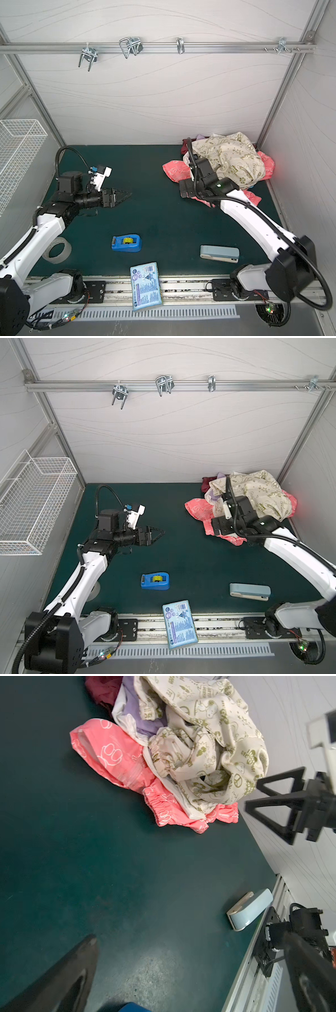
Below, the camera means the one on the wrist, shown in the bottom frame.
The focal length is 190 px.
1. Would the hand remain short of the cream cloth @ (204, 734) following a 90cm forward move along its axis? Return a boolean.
False
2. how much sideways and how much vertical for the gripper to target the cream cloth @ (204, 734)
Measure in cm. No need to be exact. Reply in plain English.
For the TCP to aim directly at the cream cloth @ (204, 734), the required in-plane correction is 3cm to the right and 10cm up.
